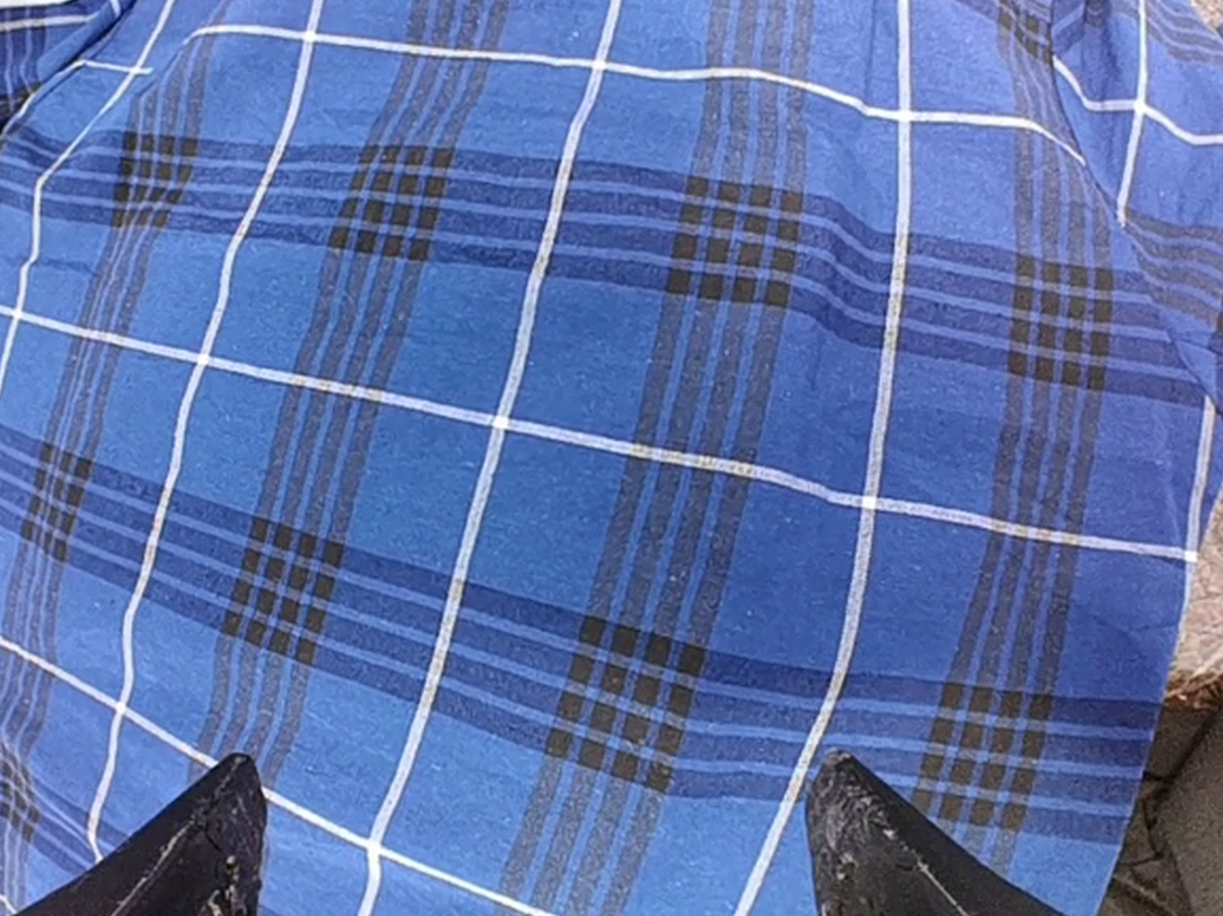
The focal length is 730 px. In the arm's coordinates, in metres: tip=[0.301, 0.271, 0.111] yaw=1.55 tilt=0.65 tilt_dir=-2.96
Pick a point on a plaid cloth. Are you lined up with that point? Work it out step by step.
Plaid cloth: pixel (522, 382)
Going straight down, the gripper lands at: (590, 697)
Offset right in the image ≈ -0.018 m
Offset up in the image ≈ 0.085 m
Image right, in the arm's axes = (cos(yaw), sin(yaw)) = (cos(1.55), sin(1.55)) = (0.021, 1.000)
Image up, in the arm's axes = (-sin(yaw), cos(yaw)) = (-1.000, 0.021)
Move = offset right · image right + offset up · image up = -0.018 · (0.021, 1.000) + 0.085 · (-1.000, 0.021) = (-0.085, -0.016) m
New position = tip + move = (0.301, 0.271) + (-0.085, -0.016) = (0.216, 0.255) m
Length of the move = √((-0.085)² + (-0.016)²) = 0.086 m
Lined up (within 0.02 m)? 0.086 ≥ 0.02, so no
